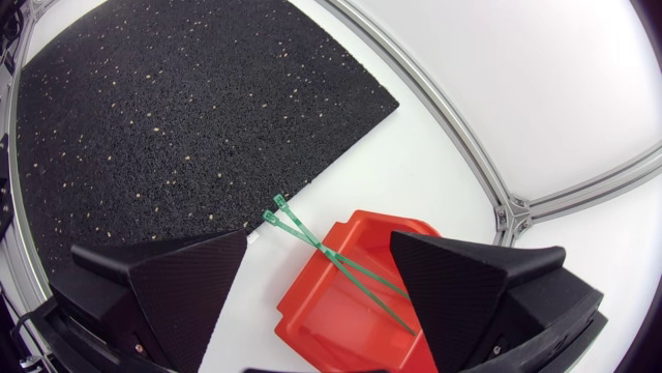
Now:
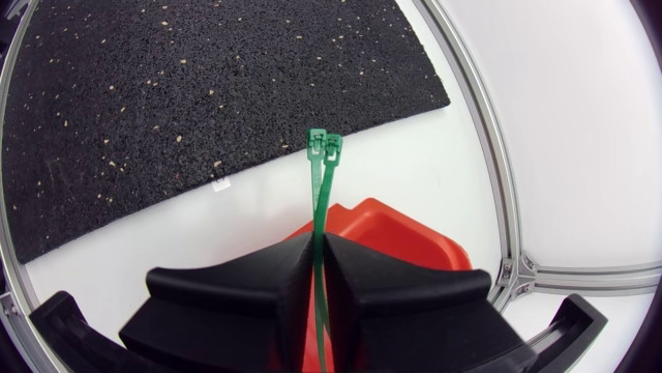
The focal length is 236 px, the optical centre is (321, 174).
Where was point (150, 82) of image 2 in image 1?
[169, 182]
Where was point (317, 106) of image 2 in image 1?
[297, 156]
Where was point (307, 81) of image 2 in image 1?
[284, 140]
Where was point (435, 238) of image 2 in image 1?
[404, 222]
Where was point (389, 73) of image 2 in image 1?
[342, 104]
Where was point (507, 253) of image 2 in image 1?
[496, 202]
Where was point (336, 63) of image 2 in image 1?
[299, 115]
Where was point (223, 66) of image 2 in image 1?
[220, 152]
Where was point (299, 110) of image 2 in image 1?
[286, 164]
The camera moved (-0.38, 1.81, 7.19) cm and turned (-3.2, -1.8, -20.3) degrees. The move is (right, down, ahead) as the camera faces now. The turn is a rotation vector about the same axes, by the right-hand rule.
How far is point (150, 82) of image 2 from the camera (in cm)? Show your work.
Same point in image 1: (169, 182)
Lens distortion: too large to triangulate
Depth ≈ 15.0 cm
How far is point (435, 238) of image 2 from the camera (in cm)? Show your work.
Same point in image 1: (404, 222)
Lens distortion: too large to triangulate
Depth ≈ 11.7 cm
